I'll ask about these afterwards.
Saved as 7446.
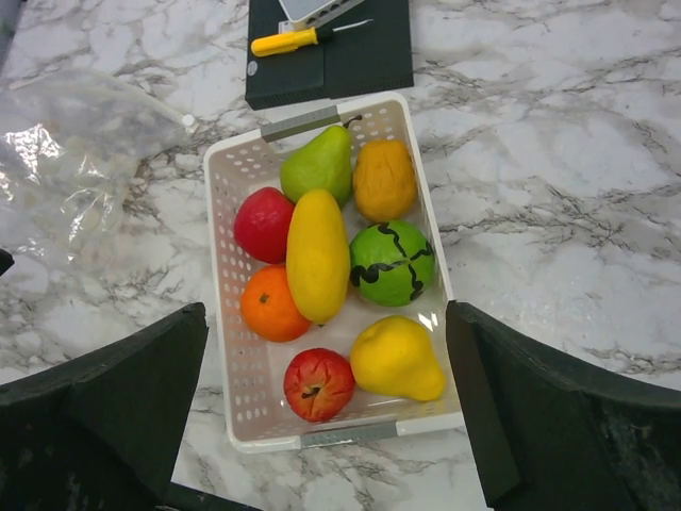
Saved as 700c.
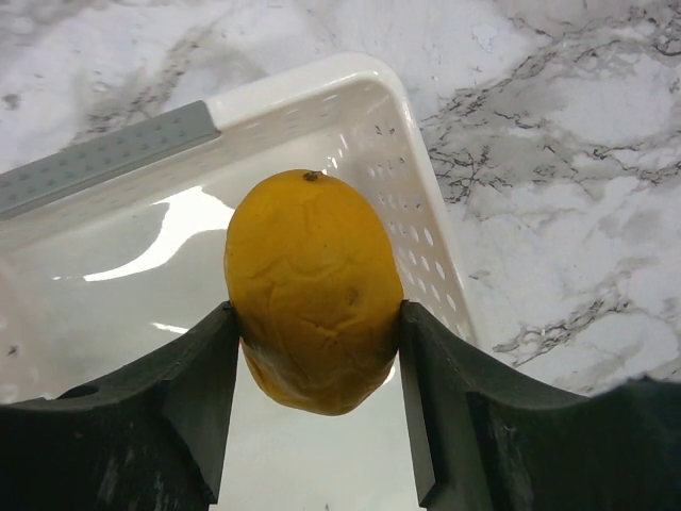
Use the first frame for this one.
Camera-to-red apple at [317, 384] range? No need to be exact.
About 0.36 m
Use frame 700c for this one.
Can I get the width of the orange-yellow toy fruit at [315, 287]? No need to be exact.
About 0.05 m
